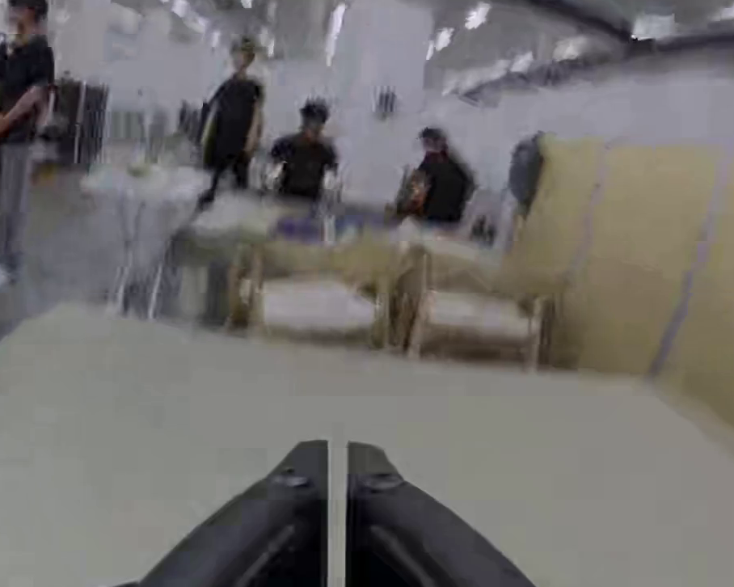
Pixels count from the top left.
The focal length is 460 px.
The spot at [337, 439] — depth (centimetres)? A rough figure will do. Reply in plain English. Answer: The spot at [337, 439] lies at roughly 88 cm from the camera.
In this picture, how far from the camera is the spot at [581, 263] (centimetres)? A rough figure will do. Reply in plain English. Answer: In camera coordinates, the spot at [581, 263] has a depth of 262 cm.
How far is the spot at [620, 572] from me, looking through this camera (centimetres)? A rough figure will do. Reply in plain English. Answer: The spot at [620, 572] appears at a camera distance of 63 cm.
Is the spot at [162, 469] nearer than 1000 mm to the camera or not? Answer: Yes.
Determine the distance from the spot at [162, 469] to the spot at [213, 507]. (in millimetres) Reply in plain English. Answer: The vector from the spot at [162, 469] to the spot at [213, 507] has a length of 112 mm.
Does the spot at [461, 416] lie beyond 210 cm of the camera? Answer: No.
